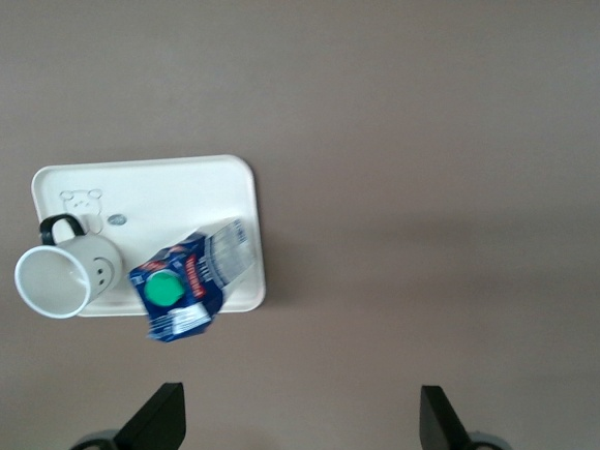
The gripper-frame move from the fingertips to the green cap is 14 cm to the left, 0 cm up and 20 cm forward.
